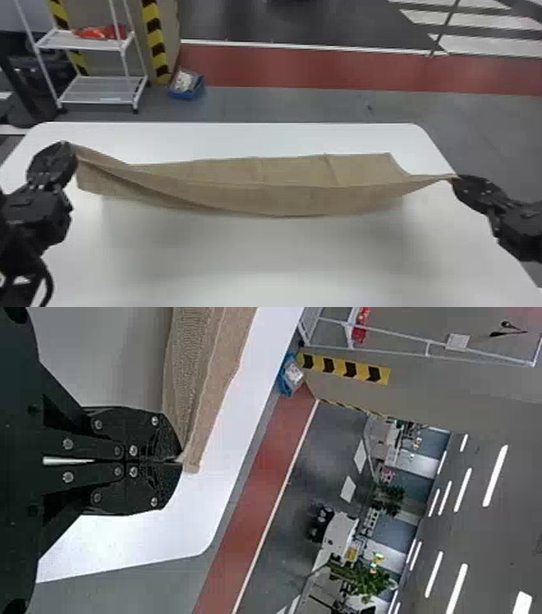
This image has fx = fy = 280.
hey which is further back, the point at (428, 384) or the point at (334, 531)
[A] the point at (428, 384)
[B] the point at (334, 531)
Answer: [B]
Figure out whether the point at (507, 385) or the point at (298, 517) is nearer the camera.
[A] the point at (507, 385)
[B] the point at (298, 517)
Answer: [A]
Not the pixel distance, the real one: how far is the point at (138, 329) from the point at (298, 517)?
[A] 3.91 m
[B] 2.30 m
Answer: [A]
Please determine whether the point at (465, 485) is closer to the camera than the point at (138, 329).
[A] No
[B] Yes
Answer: [A]
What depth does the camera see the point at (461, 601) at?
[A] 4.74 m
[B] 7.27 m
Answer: [A]
